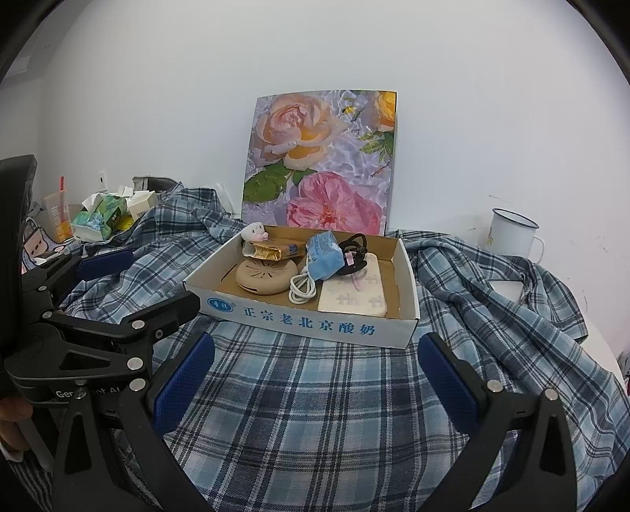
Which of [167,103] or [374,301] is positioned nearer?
[374,301]

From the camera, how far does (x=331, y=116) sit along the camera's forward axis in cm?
40.1

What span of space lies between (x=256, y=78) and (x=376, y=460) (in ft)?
2.223

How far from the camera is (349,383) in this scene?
18.3cm

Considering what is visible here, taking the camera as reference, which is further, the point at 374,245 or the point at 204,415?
the point at 374,245

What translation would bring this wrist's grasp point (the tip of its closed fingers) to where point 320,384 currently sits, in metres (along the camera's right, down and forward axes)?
(0.004, 0.063, 0.053)

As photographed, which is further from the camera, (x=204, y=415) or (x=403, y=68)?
(x=403, y=68)

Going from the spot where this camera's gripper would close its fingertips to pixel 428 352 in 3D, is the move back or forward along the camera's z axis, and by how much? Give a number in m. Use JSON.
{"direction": "back", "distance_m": 0.044}

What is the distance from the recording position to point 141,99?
20.41 inches

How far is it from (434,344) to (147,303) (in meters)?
0.312

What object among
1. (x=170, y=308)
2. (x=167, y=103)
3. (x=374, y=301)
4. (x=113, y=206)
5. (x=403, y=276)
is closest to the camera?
(x=170, y=308)

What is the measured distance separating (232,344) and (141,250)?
0.993 ft

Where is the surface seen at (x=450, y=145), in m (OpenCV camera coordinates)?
(0.286, -0.247, 0.409)

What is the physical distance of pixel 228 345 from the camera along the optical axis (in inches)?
8.58

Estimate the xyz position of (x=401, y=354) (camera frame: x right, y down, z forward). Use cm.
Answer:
(8.2, 8.7, 20.8)

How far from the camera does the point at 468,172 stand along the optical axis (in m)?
0.420

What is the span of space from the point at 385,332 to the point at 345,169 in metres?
0.311

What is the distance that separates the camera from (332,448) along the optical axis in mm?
130

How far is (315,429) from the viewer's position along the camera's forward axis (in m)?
0.145

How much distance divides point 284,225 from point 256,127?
9.04 inches

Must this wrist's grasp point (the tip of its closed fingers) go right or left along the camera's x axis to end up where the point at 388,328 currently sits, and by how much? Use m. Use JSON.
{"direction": "right", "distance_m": 0.064}

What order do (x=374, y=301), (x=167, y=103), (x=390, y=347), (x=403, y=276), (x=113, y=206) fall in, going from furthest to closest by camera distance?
(x=167, y=103) → (x=113, y=206) → (x=403, y=276) → (x=374, y=301) → (x=390, y=347)

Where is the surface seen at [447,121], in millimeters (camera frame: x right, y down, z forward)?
(279, -295, 387)

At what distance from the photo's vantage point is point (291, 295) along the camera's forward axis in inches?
11.22

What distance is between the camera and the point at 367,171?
1.317ft

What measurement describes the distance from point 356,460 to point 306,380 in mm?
82

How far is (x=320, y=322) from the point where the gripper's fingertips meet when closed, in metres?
0.086
